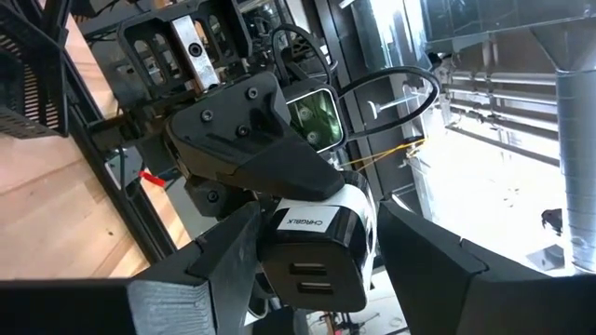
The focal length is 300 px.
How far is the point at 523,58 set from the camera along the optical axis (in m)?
2.29

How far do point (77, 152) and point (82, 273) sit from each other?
18.5cm

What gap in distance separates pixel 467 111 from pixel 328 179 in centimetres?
357.8

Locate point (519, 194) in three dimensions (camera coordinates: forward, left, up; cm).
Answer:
(291.9, -216.0, -28.6)

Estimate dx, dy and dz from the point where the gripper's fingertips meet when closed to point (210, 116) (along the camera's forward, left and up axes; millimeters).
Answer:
(26, 49, 40)

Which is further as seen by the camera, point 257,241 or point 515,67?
point 515,67

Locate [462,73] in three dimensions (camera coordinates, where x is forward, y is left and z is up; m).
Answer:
(3.022, -1.660, 0.920)

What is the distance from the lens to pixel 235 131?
0.472 ft

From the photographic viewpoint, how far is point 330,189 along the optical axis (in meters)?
0.10

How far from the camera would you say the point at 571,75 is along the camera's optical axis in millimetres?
1526

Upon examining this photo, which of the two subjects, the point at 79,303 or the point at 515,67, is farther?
the point at 515,67

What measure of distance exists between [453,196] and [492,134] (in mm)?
1254

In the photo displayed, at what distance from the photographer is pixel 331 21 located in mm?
4075

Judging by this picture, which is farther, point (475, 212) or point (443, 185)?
point (443, 185)

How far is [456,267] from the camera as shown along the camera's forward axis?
6.4 centimetres

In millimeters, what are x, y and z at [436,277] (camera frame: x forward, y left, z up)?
(72, -33, -27)

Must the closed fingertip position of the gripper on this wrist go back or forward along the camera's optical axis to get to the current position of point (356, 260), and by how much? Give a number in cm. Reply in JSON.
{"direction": "back", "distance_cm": 2.2}

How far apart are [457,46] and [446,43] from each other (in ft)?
0.39

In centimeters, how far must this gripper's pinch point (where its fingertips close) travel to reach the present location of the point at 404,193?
514.7

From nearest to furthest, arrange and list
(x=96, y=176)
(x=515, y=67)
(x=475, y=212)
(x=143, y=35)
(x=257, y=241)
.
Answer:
(x=257, y=241) < (x=143, y=35) < (x=96, y=176) < (x=515, y=67) < (x=475, y=212)

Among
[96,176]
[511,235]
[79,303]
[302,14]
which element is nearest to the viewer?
[79,303]

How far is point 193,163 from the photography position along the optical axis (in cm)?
13.8

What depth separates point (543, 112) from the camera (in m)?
2.38

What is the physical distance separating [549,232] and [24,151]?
2.99 meters

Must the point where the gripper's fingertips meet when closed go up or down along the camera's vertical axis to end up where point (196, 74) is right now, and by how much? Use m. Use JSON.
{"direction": "up", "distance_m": 0.061}

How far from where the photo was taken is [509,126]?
106.60 inches

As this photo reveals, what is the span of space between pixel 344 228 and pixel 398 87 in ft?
15.12
